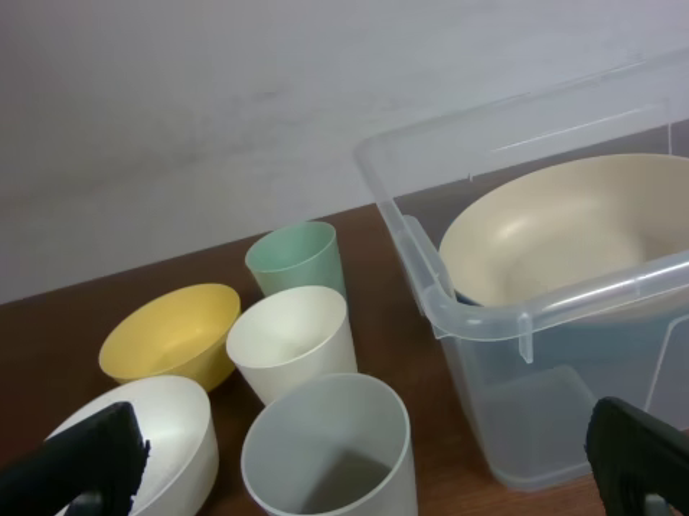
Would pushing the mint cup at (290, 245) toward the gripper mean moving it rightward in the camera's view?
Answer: Yes
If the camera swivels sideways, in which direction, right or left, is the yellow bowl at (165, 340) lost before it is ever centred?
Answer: Right
